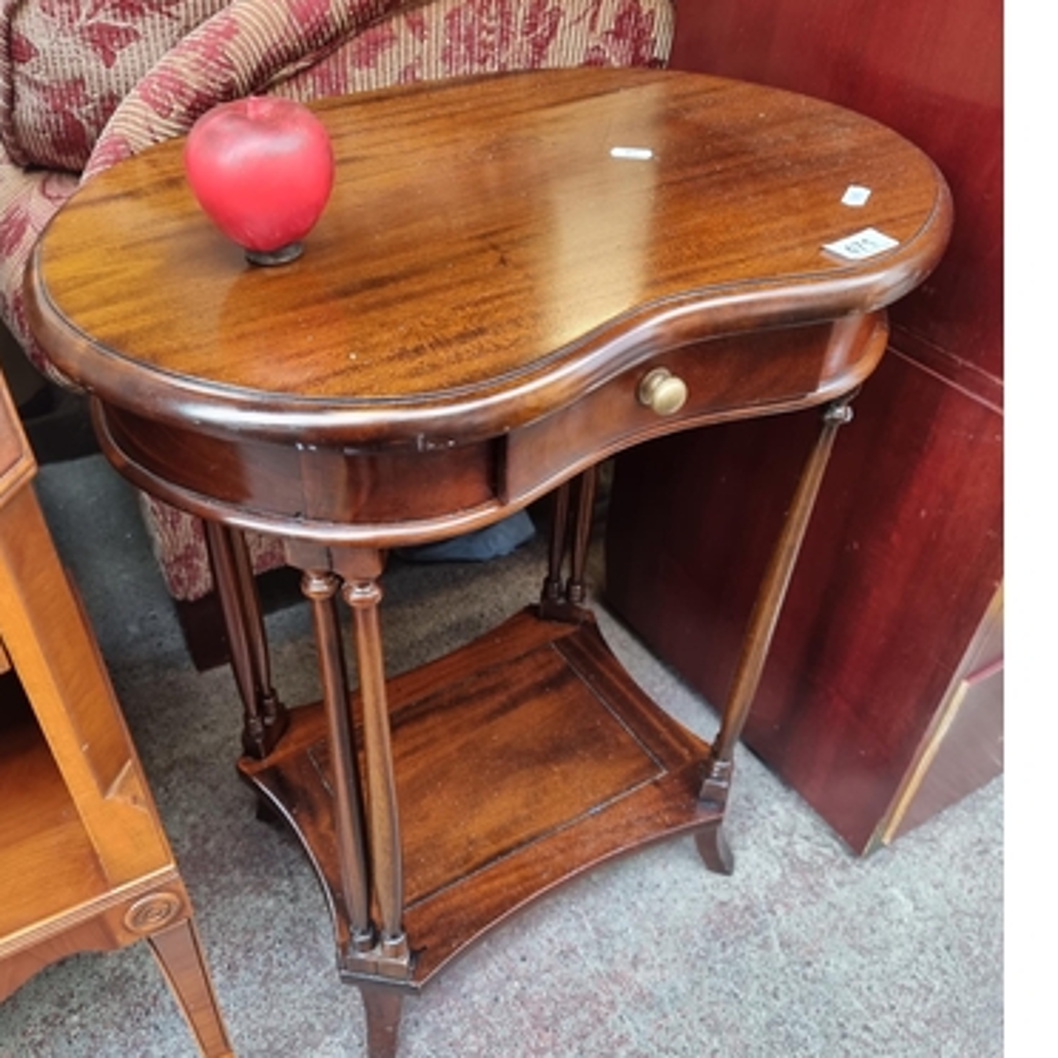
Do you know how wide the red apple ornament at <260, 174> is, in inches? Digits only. 3.2
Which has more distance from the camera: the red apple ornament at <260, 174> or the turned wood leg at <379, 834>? turned wood leg
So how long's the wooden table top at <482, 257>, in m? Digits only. 0.550
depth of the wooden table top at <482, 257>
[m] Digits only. 0.811
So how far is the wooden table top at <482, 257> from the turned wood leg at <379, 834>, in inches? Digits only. 16.3
